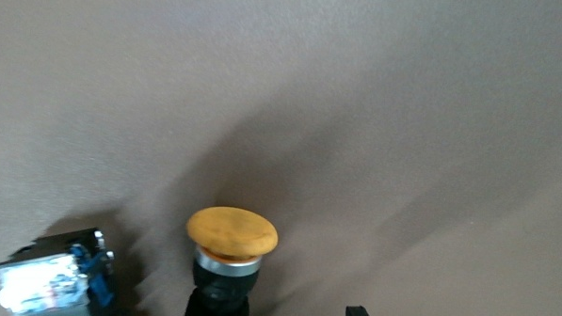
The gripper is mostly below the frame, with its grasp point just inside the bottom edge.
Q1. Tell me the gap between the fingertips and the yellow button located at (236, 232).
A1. approximately 0.042 meters

